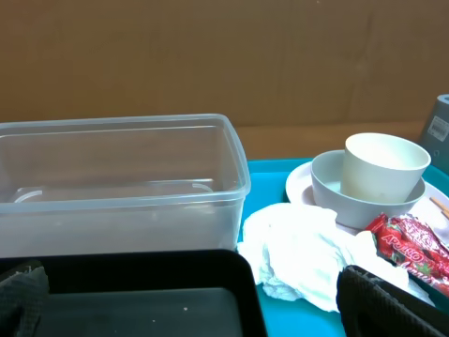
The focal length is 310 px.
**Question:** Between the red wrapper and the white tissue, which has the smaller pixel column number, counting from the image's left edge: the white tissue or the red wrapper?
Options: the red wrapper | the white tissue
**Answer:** the white tissue

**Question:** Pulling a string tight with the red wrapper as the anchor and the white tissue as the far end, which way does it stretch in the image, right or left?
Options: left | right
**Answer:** left

